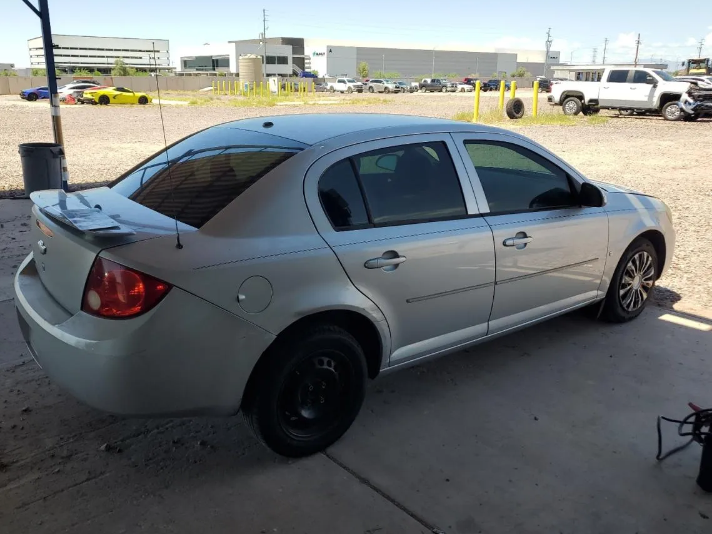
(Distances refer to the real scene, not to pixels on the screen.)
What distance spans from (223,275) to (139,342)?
0.44 meters

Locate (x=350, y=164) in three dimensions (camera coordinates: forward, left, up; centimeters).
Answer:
(321, 3, 53)

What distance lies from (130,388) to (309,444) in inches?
38.1

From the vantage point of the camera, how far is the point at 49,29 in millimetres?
8425

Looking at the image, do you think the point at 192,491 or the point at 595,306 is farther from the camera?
the point at 595,306

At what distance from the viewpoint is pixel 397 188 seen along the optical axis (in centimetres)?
343

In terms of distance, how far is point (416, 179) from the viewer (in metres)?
3.51

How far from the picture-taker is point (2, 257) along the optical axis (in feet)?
19.8

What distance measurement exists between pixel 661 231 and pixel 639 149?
12547 millimetres

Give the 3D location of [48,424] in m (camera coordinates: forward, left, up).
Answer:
(3.34, 1.66, -0.85)

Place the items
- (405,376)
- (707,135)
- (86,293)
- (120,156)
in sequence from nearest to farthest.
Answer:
(86,293), (405,376), (120,156), (707,135)

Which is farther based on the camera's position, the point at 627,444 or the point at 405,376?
the point at 405,376

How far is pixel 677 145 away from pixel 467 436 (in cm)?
1641

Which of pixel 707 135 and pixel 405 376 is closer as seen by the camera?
pixel 405 376

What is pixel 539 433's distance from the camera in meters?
3.42

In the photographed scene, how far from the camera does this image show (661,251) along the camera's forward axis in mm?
5036

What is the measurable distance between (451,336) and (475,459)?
73 centimetres

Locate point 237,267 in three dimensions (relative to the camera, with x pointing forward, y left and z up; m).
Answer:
(2.69, 0.52, 0.00)

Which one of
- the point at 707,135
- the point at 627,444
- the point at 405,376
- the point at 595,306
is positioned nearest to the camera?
the point at 627,444

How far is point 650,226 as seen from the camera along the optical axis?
4.74 meters

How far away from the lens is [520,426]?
348 centimetres

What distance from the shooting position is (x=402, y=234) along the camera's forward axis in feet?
10.7

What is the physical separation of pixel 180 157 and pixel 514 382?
8.11ft
